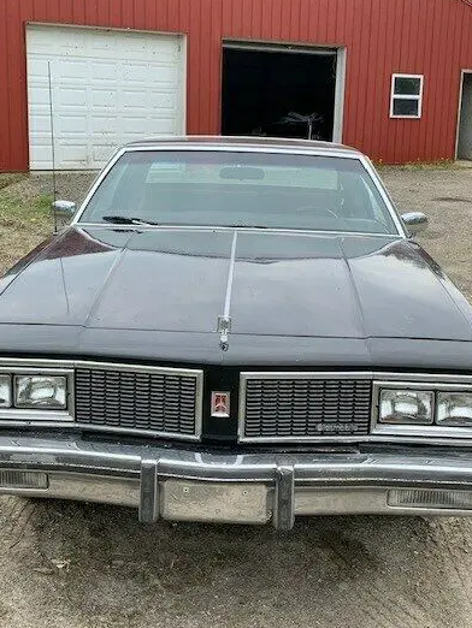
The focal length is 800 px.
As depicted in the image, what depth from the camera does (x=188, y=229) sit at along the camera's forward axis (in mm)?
3916

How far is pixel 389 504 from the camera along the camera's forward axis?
8.78ft

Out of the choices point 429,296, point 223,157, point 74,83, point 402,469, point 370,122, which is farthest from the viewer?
point 370,122

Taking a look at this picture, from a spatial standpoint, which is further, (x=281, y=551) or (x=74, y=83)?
(x=74, y=83)

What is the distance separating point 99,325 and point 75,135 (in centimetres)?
1214

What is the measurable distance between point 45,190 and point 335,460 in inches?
418

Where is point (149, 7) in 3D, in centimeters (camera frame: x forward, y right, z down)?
(1422, -154, -549)

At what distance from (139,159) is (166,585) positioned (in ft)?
7.96

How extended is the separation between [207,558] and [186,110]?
12.8m

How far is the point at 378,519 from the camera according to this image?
3.48 metres

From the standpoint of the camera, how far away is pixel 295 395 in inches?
105

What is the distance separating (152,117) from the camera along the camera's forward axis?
14791 mm

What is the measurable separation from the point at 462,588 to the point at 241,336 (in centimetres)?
129

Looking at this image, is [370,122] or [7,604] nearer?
[7,604]

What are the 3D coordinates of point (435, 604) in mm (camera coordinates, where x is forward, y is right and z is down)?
(2887, 719, 1050)

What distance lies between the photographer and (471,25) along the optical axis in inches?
697

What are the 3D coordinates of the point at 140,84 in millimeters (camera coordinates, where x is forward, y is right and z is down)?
(14505, -1750, -4193)

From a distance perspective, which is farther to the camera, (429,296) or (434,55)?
(434,55)

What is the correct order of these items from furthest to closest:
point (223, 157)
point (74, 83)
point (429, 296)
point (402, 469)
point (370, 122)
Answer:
point (370, 122)
point (74, 83)
point (223, 157)
point (429, 296)
point (402, 469)

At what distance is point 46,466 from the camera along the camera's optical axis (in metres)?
2.61

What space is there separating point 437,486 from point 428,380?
1.14ft

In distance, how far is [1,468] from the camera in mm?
2634

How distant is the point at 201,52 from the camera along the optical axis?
14896 mm
